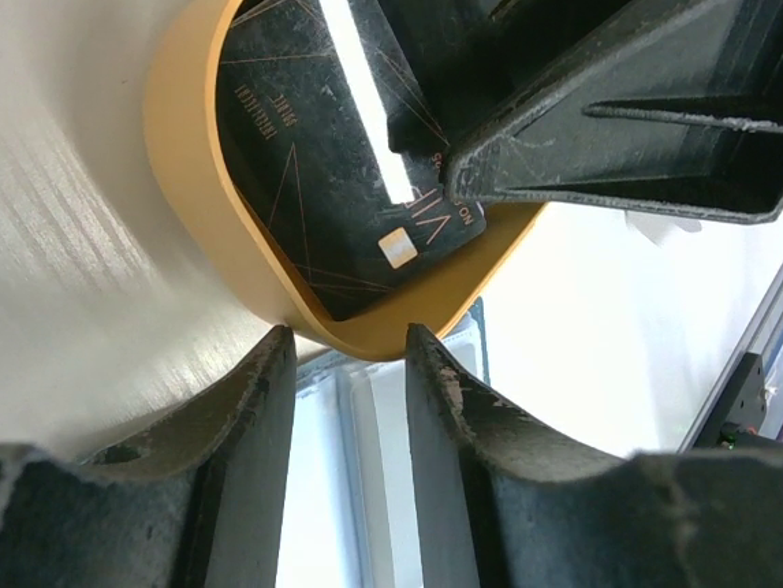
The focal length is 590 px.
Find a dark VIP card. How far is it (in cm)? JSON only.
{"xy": [332, 136], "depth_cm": 15.1}
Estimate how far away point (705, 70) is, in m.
0.128
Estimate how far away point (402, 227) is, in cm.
16.6
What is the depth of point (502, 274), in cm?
24.7
